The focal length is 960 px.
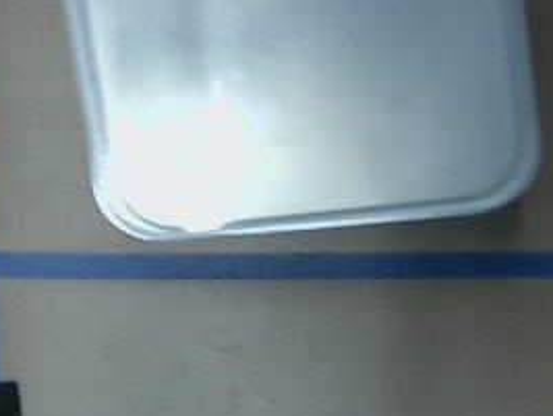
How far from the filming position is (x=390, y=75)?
0.311 meters

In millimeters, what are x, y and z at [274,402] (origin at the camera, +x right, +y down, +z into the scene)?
(-1, 72, 369)

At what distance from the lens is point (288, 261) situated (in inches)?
14.04

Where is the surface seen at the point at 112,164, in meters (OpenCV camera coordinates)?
(-0.054, -0.014, 0.315)

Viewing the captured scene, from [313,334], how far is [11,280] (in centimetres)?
11.3

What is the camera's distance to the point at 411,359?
14.42 inches

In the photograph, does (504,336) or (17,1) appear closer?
(17,1)

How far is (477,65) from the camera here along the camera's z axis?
311 millimetres

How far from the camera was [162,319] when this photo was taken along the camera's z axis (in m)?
0.360

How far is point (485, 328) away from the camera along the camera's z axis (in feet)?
1.196

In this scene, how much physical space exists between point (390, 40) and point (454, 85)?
26 mm

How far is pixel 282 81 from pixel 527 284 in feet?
0.405

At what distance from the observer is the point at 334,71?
1.016 ft

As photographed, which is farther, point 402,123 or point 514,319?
point 514,319

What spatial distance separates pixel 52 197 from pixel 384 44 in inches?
5.20

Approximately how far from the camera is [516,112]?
314 mm

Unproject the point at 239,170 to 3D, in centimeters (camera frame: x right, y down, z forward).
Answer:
(-1.2, -1.2, 31.6)

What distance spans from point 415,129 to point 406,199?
0.077 feet

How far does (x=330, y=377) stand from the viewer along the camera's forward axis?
1.204ft

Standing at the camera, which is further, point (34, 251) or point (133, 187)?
point (34, 251)
